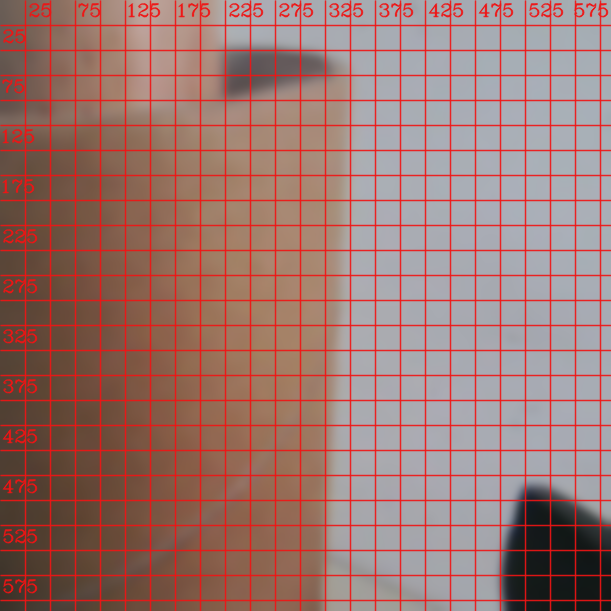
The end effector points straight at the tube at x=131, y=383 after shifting 0.9 centimeters to the left and 4.5 centimeters up.
